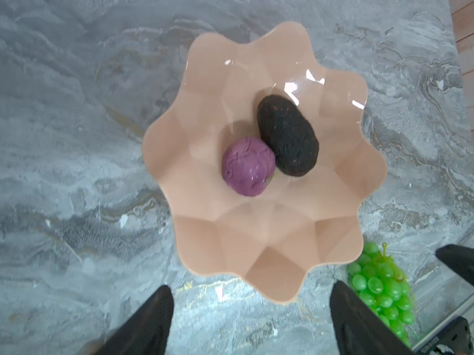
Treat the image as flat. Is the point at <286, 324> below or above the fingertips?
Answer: below
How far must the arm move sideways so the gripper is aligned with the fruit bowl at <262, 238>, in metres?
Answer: 0.015 metres to the right
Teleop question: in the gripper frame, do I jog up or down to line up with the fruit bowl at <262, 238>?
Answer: down
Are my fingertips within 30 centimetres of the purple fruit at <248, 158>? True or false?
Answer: true
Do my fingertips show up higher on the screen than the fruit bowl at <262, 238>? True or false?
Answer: false
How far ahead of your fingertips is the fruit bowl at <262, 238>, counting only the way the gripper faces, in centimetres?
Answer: about 12.3 centimetres
